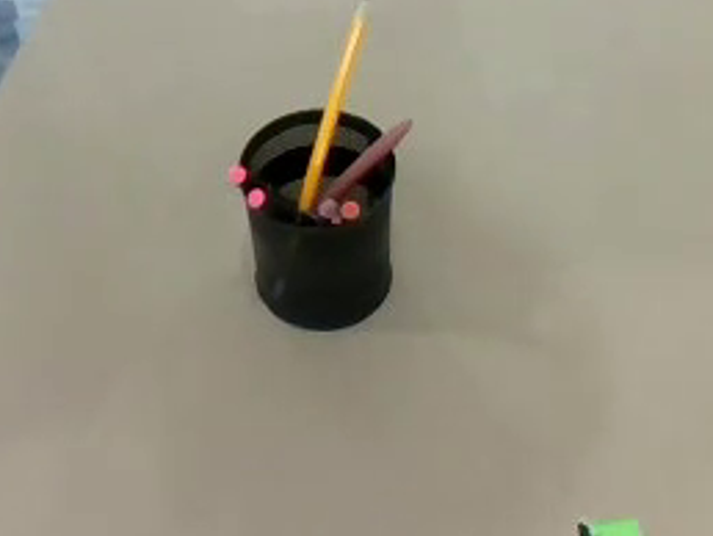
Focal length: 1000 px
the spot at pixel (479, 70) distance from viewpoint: 27.6 in
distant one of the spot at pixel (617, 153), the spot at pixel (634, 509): The spot at pixel (617, 153)
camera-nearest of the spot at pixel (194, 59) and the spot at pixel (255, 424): The spot at pixel (255, 424)
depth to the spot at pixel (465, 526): 20.3 in
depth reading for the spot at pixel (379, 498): 20.7 in
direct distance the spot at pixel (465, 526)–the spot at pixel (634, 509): 3.7 in
